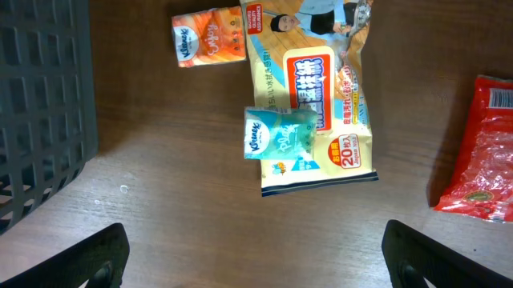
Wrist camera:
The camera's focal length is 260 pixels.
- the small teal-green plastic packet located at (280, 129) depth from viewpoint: 260mm.
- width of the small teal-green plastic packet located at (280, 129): 72mm.
